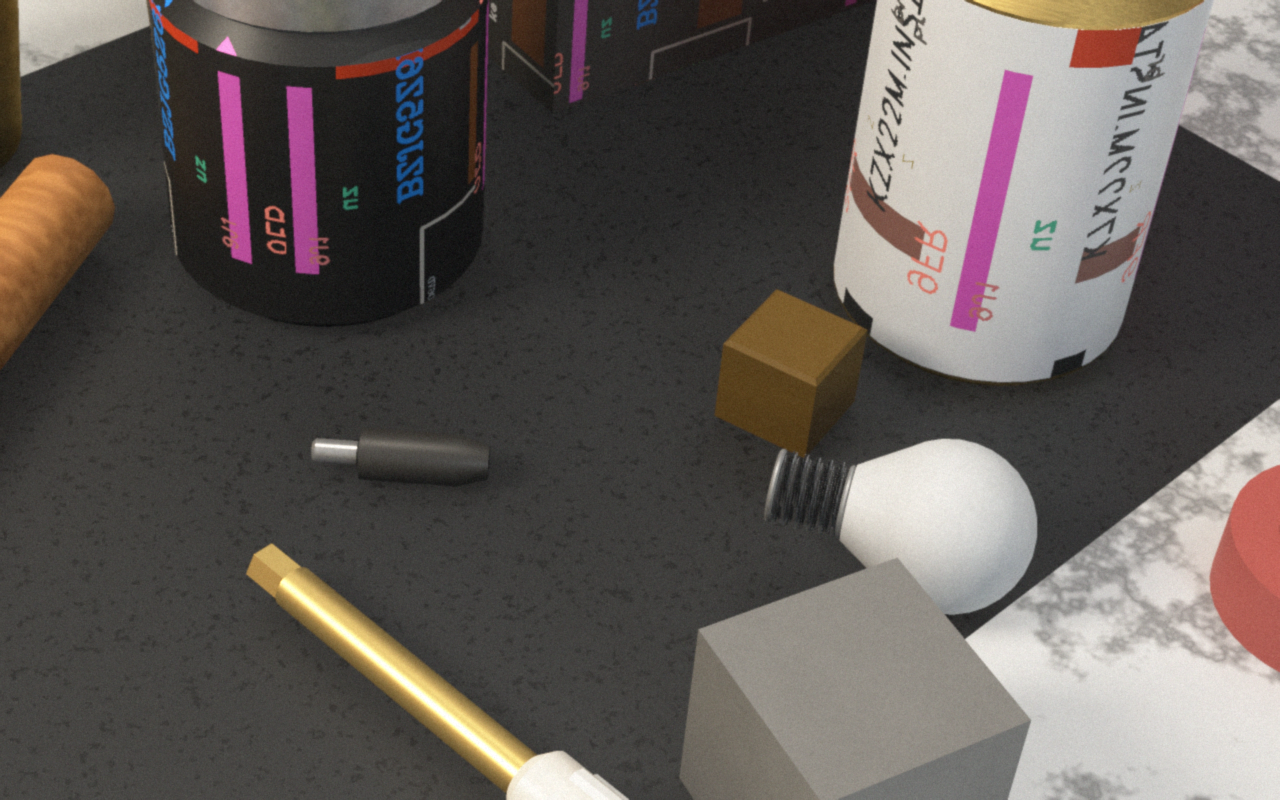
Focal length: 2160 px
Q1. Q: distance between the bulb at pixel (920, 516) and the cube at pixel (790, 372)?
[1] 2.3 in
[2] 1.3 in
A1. 1

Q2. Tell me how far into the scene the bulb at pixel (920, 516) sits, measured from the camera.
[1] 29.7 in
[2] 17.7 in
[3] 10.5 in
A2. 2

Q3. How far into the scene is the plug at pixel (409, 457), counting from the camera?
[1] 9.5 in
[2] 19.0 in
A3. 2

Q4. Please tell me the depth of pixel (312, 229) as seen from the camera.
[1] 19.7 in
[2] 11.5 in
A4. 1

